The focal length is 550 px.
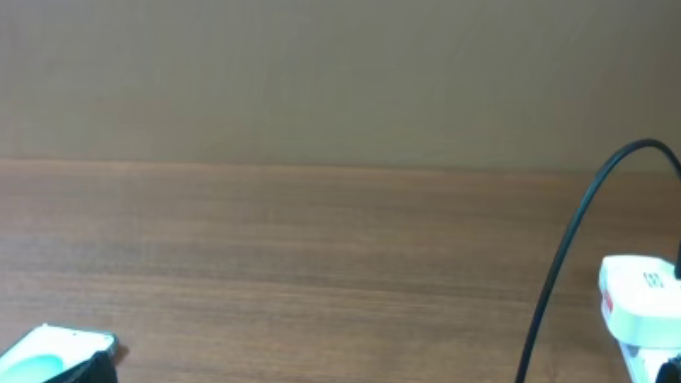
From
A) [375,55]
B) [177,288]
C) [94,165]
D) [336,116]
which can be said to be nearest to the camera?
[177,288]

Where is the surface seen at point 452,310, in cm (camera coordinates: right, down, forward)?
(8.3, 8.7, 40.1)

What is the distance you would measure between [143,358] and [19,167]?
43.8 cm

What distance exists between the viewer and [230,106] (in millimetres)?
648

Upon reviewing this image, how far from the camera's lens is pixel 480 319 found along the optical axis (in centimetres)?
39.1

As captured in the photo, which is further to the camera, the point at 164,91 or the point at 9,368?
the point at 164,91

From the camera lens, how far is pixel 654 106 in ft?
1.847

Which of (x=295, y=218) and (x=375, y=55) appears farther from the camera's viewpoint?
(x=375, y=55)

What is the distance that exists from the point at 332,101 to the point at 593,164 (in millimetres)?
303

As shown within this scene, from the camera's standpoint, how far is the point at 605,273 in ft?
1.145

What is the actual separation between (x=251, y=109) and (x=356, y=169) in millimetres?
139

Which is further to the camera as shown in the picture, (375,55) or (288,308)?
(375,55)

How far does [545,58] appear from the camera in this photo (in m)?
0.562

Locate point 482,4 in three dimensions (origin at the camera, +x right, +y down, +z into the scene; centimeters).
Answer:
(14.5, -19.0, 54.8)

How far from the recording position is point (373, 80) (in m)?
0.604

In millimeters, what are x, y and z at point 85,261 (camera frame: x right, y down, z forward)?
(-219, 60, 496)

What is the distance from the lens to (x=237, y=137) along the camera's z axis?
0.664 metres

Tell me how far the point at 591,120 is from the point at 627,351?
31.6 cm

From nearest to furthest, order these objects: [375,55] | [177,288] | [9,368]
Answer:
[9,368] < [177,288] < [375,55]

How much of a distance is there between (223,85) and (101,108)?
0.158 meters

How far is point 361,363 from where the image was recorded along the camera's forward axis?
36.1 centimetres

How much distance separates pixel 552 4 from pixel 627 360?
14.08 inches

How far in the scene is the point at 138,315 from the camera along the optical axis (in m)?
0.421
